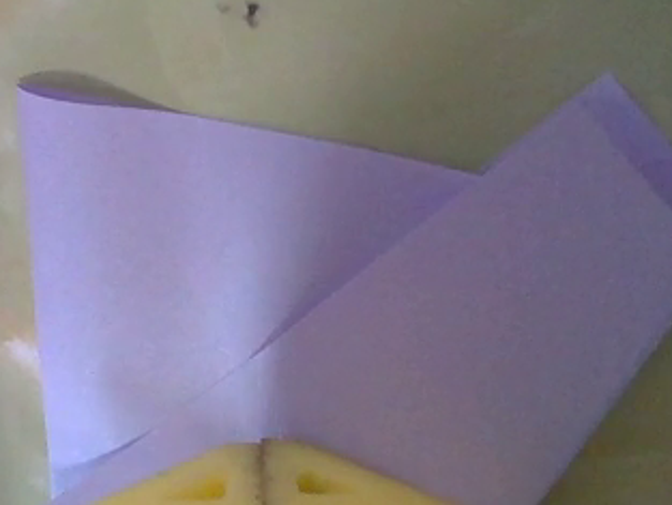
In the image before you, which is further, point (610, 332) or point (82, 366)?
point (82, 366)

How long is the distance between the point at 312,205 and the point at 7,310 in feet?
0.216

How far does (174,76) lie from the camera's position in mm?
88

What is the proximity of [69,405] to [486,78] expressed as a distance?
0.079m

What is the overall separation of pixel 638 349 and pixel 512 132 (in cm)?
1.9

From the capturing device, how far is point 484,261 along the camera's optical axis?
0.072 m

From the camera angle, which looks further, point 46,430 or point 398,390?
point 46,430

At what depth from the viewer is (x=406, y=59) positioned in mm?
71

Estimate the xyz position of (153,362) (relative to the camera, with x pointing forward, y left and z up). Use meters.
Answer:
(0.103, 0.023, -0.013)

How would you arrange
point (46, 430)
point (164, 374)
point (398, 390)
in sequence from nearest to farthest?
1. point (398, 390)
2. point (164, 374)
3. point (46, 430)

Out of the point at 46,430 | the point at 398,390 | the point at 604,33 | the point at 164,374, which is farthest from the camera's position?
the point at 46,430

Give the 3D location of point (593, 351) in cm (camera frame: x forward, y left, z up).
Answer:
(6.9, -2.0, -0.8)

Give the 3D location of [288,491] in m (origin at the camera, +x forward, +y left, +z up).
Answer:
(0.080, 0.005, -0.022)

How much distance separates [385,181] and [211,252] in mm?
24

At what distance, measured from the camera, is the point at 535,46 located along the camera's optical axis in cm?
6.4

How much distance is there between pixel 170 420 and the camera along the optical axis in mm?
106

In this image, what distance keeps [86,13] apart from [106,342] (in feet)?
0.138

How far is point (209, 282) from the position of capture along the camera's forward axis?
9.2 cm

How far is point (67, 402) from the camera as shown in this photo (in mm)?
118

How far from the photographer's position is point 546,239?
0.224 ft

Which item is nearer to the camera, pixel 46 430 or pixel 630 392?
pixel 630 392

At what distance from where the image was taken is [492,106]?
68 mm
